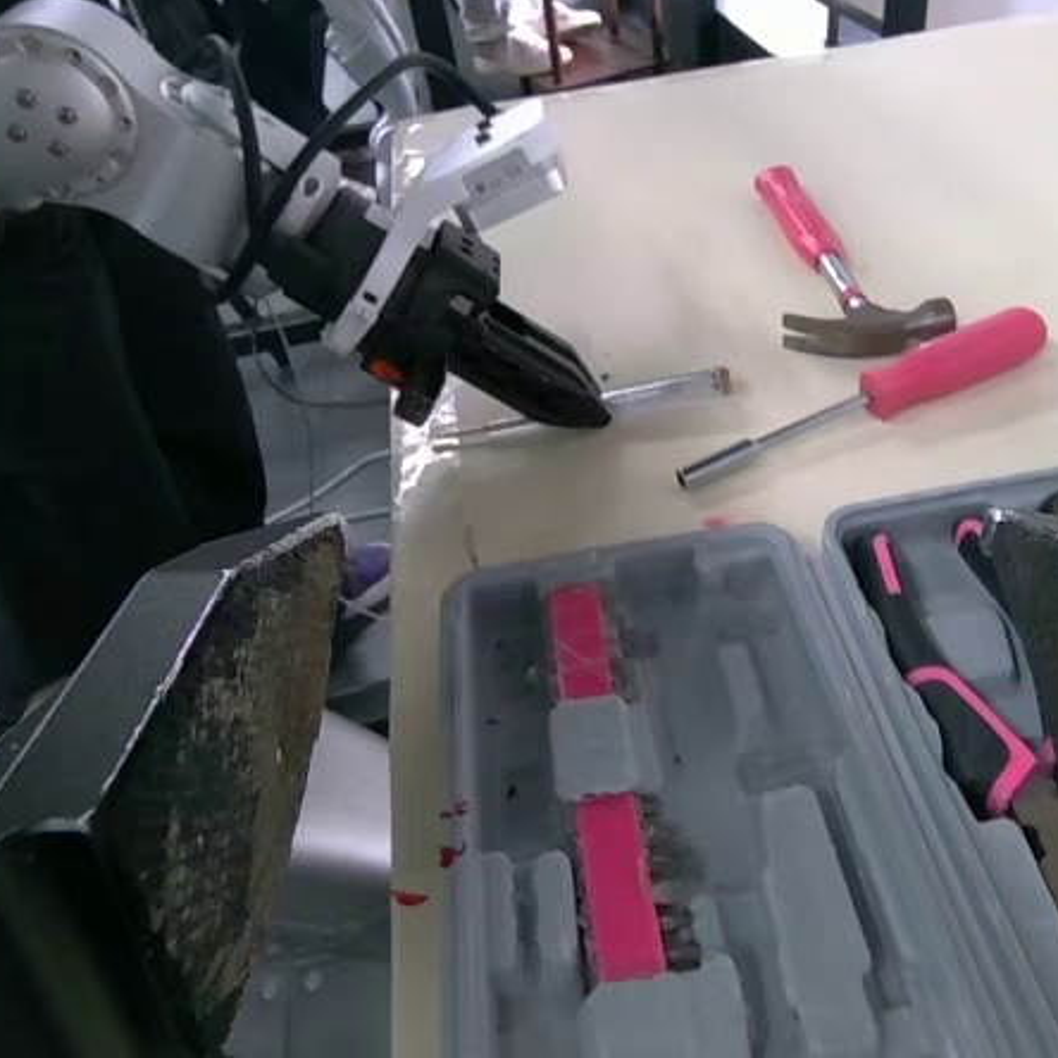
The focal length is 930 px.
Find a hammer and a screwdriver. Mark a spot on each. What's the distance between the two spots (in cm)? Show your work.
Hammer: pixel (870, 330), depth ≈ 39.3 cm
Screwdriver: pixel (1009, 337), depth ≈ 36.9 cm
Gap across the image ≈ 4.9 cm
Depth gap = 39.3 - 36.9 = 2.4 cm
Distance = √(gap across the image² + depth gap²) = √(4.9² + 2.4²) = 5.5 cm
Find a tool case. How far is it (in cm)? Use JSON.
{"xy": [870, 920], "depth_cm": 22.1}
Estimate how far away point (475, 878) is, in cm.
23.9
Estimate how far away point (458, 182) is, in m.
0.33
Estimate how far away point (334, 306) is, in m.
0.35
